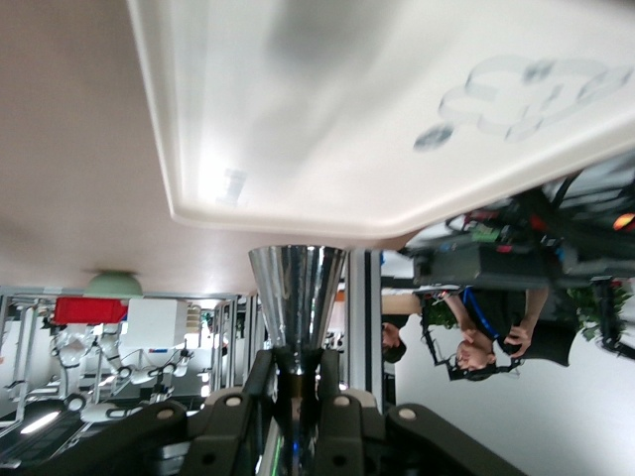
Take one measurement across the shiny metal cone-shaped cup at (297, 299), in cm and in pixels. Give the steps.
Actual size ~ 4.9 cm
Edges: (297, 246), (297, 374)
Size in pixels = 374 - 246 = 128 px
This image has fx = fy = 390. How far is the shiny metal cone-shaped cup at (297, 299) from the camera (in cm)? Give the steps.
Depth = focal length * actual size / size in pixels = 390 * 4.9 / 128 = 14.9 cm
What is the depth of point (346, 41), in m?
0.13
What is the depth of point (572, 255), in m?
0.40
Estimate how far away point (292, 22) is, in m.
0.13
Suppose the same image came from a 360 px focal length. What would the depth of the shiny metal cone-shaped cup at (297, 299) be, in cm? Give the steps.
Depth = focal length * actual size / size in pixels = 360 * 4.9 / 128 = 13.8 cm
